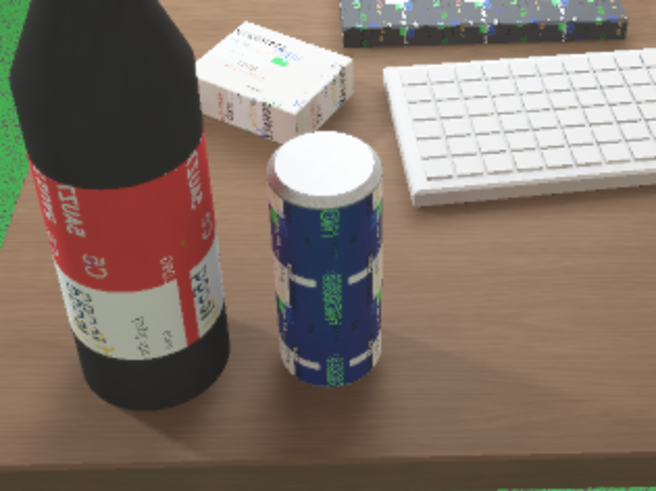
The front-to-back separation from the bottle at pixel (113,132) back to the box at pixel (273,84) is 270 mm.
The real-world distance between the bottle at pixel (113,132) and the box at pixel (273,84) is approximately 281 mm.
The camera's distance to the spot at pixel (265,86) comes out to 751 mm.
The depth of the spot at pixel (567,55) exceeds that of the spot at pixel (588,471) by 211 mm.
